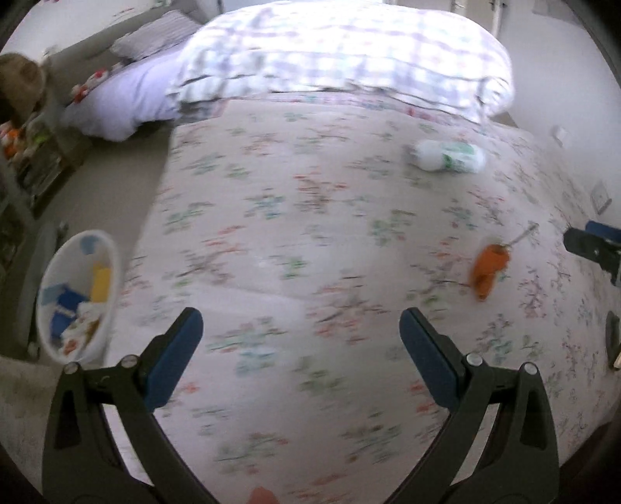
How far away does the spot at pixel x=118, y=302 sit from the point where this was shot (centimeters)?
Approximately 17.4 cm.
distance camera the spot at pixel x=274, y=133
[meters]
It's roughly 0.289 m from the lens.
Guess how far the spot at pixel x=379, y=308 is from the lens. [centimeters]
Maybe 16.5 cm.
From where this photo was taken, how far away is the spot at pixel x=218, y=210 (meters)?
0.224 m from the camera.
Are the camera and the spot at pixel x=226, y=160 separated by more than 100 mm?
Yes.
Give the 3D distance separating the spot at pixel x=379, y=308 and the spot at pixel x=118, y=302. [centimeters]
It comes to 23.3 cm.
